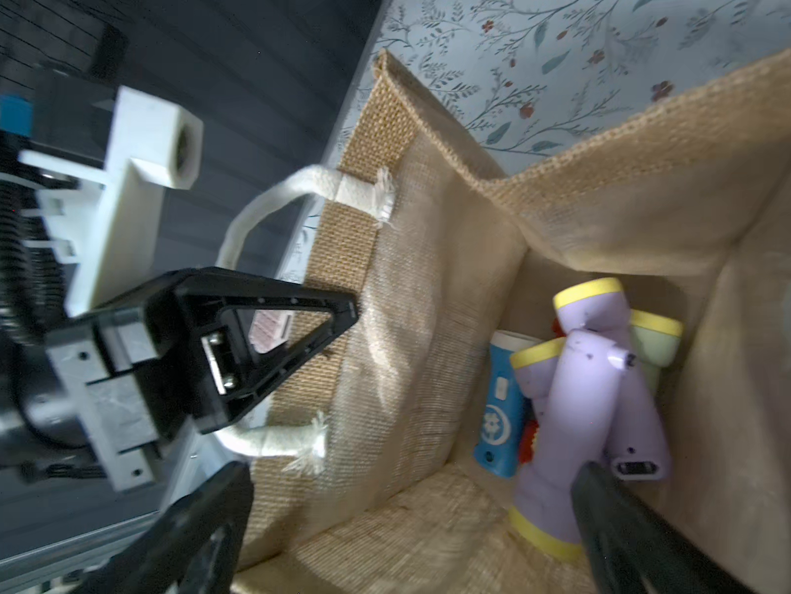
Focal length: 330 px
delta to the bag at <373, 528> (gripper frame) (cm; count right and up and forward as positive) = -3.1, -14.2, +6.9
